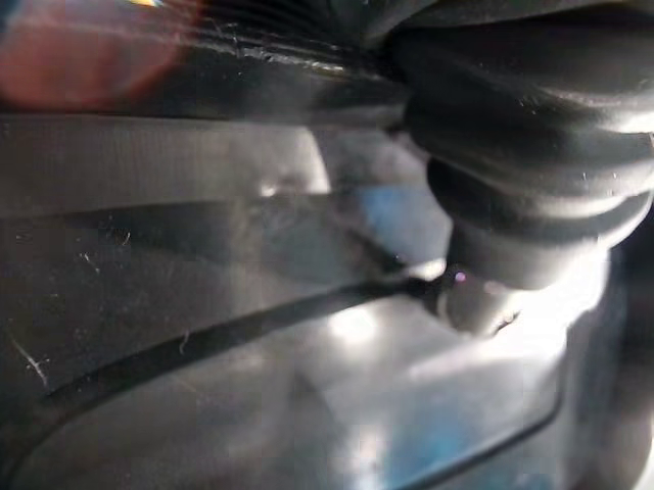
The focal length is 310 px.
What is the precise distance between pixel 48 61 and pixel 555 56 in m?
0.125

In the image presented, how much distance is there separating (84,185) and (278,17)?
0.071 metres

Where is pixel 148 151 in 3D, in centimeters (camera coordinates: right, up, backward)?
(-6.3, 3.5, -10.5)

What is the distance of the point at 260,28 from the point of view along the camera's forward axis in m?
0.073

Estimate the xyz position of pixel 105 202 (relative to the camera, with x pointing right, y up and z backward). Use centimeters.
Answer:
(-7.2, 1.6, -9.7)

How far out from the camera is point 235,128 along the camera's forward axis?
0.129 m

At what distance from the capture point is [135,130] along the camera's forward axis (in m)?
0.091

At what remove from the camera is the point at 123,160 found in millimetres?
94

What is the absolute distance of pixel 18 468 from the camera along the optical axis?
110mm

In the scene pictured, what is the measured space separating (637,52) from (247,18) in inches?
3.00

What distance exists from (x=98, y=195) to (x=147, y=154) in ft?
0.071

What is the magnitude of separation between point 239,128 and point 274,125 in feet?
0.100

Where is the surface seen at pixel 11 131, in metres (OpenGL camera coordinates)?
(-0.100, 0.038, -0.094)

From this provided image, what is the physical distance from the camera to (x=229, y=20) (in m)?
0.073

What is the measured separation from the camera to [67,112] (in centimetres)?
9.8

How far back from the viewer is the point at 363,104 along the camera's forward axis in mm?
90

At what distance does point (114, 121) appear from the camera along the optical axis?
0.090 meters
